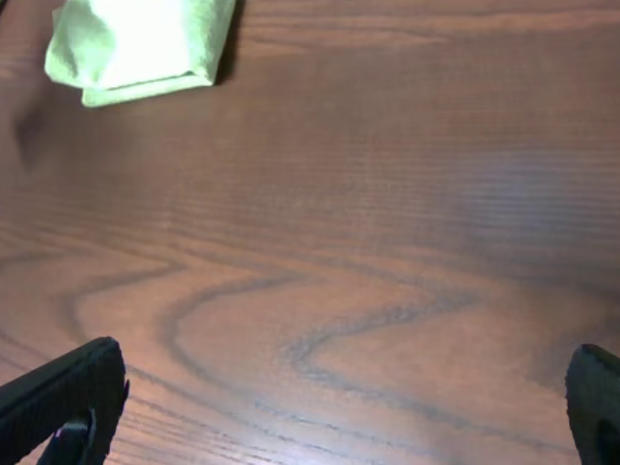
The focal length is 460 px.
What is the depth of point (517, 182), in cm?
26.7
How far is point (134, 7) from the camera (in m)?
0.38
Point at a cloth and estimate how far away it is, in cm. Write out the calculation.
Pixel: (143, 16)
Opposite edges: (54, 32), (226, 32)
Size in pixels = 226 - 54 = 172 px
Physical size ≈ 14.9 cm
Depth = focal length · physical size / size in pixels = 460 · 14.9 / 172 = 39.8 cm
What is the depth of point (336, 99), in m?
0.33
